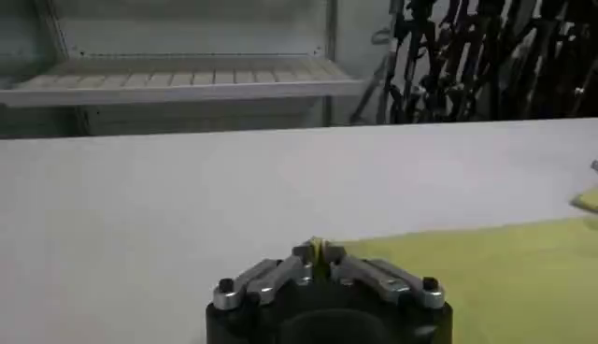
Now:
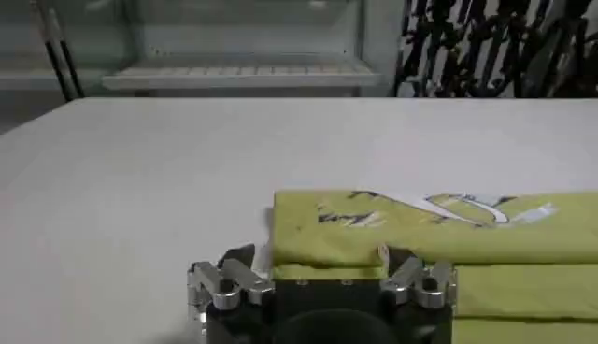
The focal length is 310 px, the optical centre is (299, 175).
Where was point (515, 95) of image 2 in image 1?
[491, 102]
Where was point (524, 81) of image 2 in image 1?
[498, 85]
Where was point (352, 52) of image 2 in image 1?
[324, 53]
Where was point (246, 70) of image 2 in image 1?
[201, 77]
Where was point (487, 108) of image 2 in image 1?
[533, 138]
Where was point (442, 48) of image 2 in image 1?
[423, 49]
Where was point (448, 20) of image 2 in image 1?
[429, 18]
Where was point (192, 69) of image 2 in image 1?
[131, 77]
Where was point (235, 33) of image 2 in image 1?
[184, 30]
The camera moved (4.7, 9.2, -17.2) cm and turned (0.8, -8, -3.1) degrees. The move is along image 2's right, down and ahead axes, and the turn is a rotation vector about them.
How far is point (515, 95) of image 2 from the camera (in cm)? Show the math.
Match in image 1: (491, 102)
Lens distortion: small
Corrected for the turn = (491, 102) rotated by (-0.8, 8, 3.1) degrees = (560, 112)
Shift in x = 560 − 515 = 45 px
Pixels from centre = 560 − 299 = 261 px
Depth = (focal length × move right − pixels from centre × move ahead) ÷ shift = (310 × 4.7 − 261 × (-17.2)) ÷ 45 = (1457 − (-4489.2)) ÷ 45 = 5946.2 ÷ 45 = 132.1 cm
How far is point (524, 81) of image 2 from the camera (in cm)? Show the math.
Match in image 1: (498, 85)
Lens distortion: small
Corrected for the turn = (498, 85) rotated by (-0.8, 8, 3.1) degrees = (570, 93)
Shift in x = 570 − 524 = 46 px
Pixels from centre = 570 − 299 = 271 px
Depth = (focal length × move right − pixels from centre × move ahead) ÷ shift = (310 × 4.7 − 271 × (-17.2)) ÷ 46 = (1457 − (-4661.2)) ÷ 46 = 6118.2 ÷ 46 = 133.0 cm
